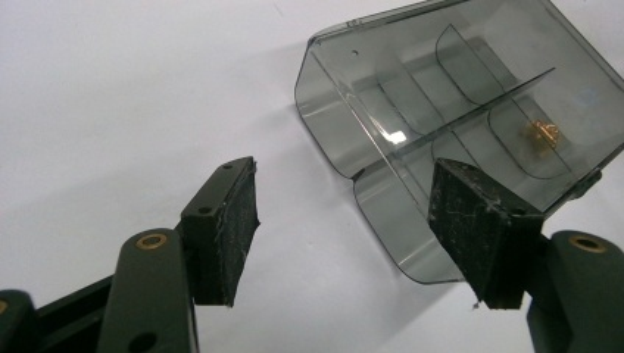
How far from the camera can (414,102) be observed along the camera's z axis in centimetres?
20.2

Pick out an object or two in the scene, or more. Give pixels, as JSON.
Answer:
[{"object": "box", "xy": [455, 116]}]

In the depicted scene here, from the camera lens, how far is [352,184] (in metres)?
0.17

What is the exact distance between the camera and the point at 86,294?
0.06 metres

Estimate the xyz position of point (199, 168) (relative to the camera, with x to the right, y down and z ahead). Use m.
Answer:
(-0.052, -0.003, 0.150)

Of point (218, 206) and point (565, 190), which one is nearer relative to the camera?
point (218, 206)

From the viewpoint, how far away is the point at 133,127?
0.15m

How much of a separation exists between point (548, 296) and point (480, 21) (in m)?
0.23

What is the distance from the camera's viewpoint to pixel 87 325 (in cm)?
5.9

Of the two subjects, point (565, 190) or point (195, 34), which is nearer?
point (565, 190)

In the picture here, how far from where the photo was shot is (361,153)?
0.460 feet

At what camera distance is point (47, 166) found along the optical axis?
0.13 metres

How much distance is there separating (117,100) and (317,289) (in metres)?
0.13

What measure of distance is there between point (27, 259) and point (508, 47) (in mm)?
306

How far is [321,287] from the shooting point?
5.61 inches

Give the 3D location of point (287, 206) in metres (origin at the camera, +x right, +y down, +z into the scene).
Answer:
(-0.011, 0.015, 0.153)

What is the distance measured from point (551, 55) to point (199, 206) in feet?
0.82

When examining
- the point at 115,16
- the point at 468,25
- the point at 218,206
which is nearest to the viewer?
the point at 218,206
